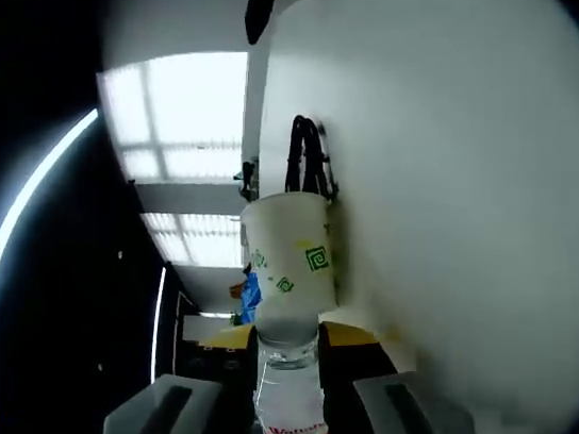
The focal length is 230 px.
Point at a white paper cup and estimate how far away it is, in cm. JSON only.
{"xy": [286, 223], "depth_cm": 15.6}
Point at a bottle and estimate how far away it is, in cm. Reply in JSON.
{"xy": [298, 340], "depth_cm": 10.1}
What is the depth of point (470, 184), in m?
0.064
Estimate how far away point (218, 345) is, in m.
0.087
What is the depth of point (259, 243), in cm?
16.2
